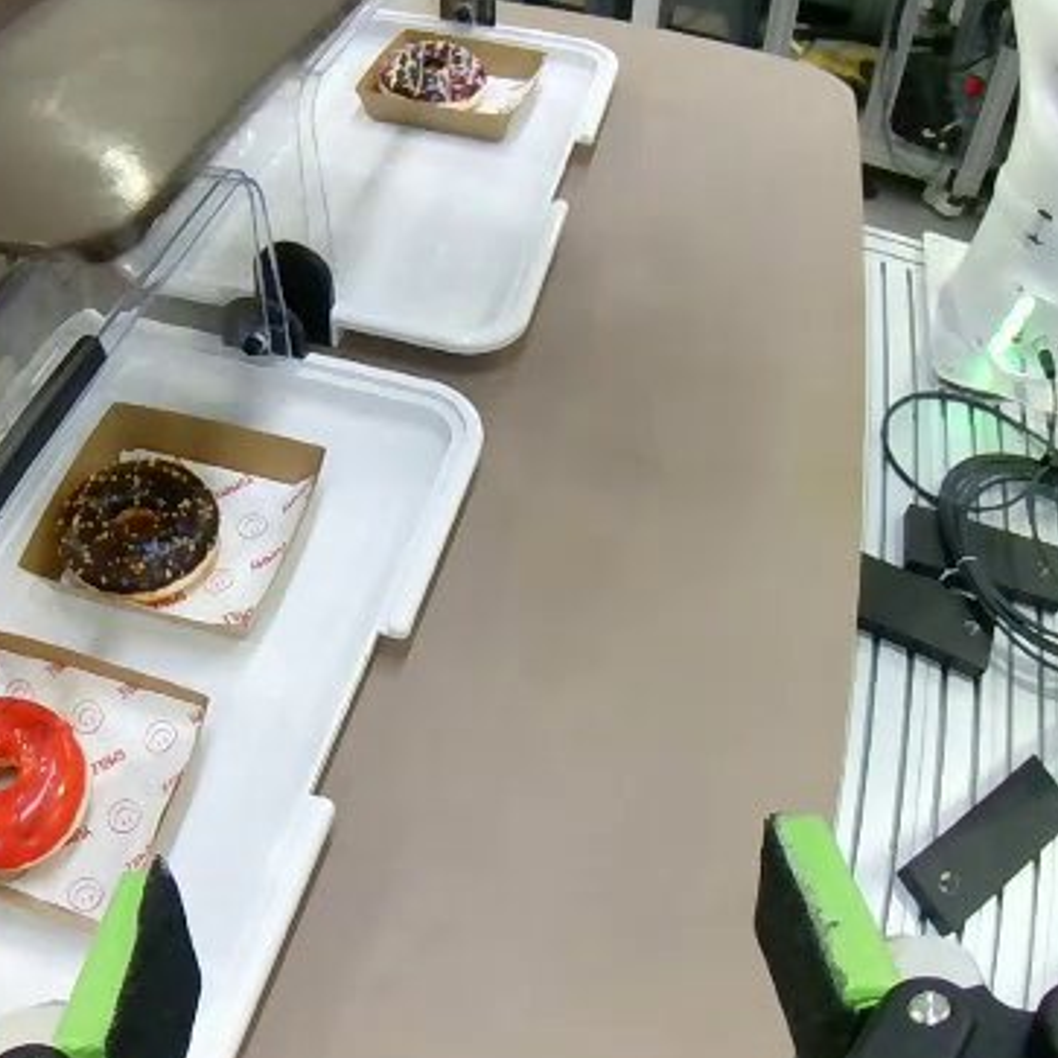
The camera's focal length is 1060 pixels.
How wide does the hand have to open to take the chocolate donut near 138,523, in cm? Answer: 9cm
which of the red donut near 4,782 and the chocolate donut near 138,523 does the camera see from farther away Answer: The chocolate donut
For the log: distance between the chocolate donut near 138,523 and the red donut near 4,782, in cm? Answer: 17cm
